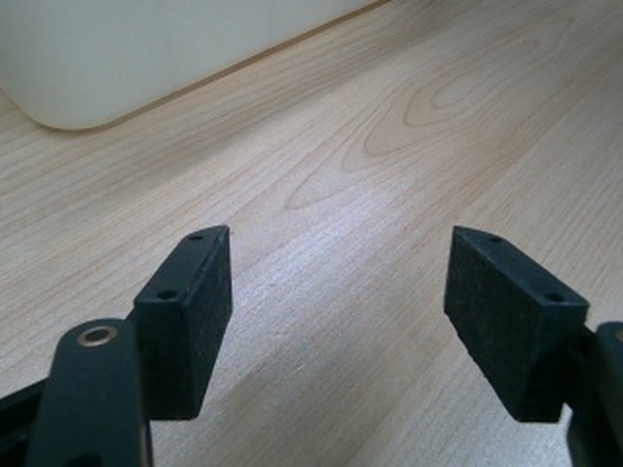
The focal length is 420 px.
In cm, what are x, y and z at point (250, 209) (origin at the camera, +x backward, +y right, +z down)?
(-15.6, -2.3, -0.9)

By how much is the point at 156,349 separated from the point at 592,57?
287 mm

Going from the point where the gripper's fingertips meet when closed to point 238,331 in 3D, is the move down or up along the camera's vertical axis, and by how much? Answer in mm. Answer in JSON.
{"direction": "down", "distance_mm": 22}

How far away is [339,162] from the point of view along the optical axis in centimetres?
17.6

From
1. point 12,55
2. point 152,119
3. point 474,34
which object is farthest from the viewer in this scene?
point 474,34

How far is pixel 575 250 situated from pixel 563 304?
4.21 inches

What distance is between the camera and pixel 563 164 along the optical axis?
187 mm

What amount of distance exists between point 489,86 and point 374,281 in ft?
0.460

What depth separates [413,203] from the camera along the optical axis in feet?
0.540

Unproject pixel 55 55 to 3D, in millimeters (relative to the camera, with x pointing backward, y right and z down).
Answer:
(-143, -89, -62)

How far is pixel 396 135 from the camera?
0.620 ft

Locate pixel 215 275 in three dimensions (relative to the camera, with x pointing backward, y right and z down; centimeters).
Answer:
(-8.5, -2.0, 0.8)

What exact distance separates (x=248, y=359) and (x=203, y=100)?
0.126m

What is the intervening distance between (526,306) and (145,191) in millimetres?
134

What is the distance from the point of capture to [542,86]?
22.4 cm

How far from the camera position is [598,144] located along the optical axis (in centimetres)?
19.7

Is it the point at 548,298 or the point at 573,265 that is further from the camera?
the point at 573,265

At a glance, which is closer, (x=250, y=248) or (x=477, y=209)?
(x=250, y=248)

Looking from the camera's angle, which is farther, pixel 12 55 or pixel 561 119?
pixel 561 119

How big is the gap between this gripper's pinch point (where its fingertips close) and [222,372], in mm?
45

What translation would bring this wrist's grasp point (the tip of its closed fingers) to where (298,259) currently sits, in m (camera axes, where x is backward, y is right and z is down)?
(-0.030, -0.011, 0.001)

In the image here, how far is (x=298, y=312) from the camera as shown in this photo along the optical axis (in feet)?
0.434

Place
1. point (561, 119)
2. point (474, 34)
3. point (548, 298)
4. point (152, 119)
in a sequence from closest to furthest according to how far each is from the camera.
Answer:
1. point (548, 298)
2. point (152, 119)
3. point (561, 119)
4. point (474, 34)

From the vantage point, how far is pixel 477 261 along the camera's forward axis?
87 mm

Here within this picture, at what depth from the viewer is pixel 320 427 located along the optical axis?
112mm

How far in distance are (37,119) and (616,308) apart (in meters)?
0.224

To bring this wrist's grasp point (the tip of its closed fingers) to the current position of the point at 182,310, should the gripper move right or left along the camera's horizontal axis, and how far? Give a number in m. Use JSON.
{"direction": "left", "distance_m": 0.027}
